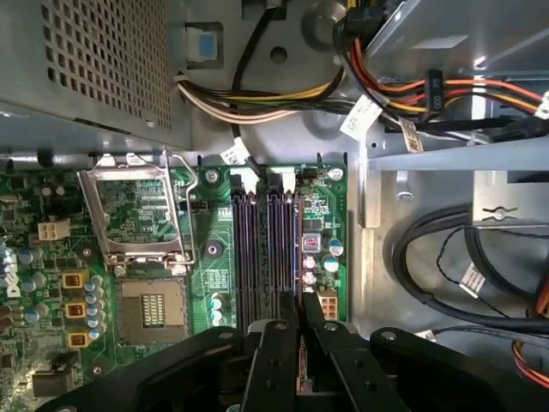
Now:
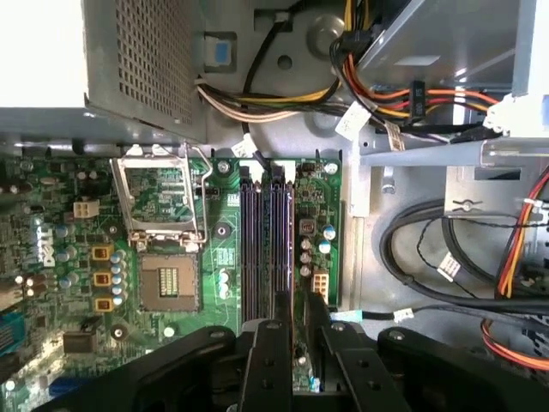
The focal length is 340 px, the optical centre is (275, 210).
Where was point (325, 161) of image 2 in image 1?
[328, 166]
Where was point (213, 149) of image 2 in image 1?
[199, 157]
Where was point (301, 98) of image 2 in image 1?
[299, 94]
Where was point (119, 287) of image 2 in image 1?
[96, 319]
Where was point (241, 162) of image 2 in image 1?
[232, 170]
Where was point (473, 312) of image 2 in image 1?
[505, 334]
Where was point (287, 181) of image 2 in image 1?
[286, 190]
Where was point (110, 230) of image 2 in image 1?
[83, 253]
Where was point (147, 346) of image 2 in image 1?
hidden
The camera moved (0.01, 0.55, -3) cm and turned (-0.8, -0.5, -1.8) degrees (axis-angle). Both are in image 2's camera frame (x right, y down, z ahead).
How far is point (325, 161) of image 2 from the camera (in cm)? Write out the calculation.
Same point in image 1: (328, 166)
Lens distortion: small
Corrected for the turn = (328, 166) rotated by (0.8, 0.5, 1.8) degrees = (333, 163)
Shift in x = 333 - 325 = 8 px, too small to triangulate
Depth ≈ 22.8 cm
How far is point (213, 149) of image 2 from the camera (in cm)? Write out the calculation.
Same point in image 1: (199, 157)
Lens distortion: small
Corrected for the turn = (199, 157) rotated by (0.8, 0.5, 1.8) degrees = (204, 150)
Shift in x = 204 - 213 = -9 px, too small to triangulate
Depth ≈ 23.5 cm
